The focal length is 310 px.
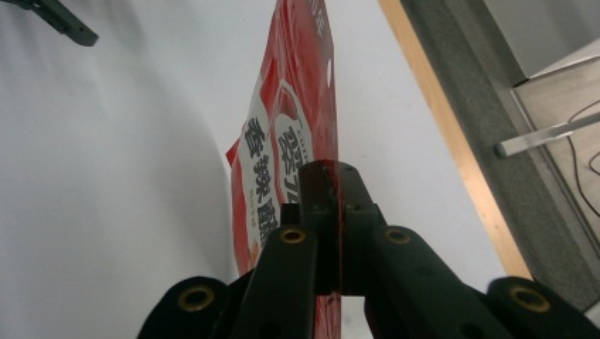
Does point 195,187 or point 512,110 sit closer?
point 195,187

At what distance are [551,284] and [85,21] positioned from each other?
1.713m

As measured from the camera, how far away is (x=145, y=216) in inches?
11.25

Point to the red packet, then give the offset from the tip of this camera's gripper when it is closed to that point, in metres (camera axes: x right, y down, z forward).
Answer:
(295, 141), offset (-0.011, -0.019, 0.025)

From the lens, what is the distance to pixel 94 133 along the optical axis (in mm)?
290

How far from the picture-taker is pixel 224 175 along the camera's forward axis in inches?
12.51

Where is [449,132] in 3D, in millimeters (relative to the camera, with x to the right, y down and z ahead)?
(217, -54, 445)

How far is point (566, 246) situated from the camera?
1353 mm

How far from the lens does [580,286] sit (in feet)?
4.322

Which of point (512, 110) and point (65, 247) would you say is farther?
point (512, 110)

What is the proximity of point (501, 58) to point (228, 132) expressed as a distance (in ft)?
5.483

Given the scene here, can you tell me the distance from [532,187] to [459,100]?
0.515 metres

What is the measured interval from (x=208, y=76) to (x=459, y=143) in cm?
35.4

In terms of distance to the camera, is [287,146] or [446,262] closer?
[287,146]

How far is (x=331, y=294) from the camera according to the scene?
0.082 meters

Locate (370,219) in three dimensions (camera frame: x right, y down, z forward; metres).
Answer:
(0.018, 0.013, 0.079)

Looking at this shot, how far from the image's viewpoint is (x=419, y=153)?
402 mm

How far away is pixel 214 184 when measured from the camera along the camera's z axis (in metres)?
0.313
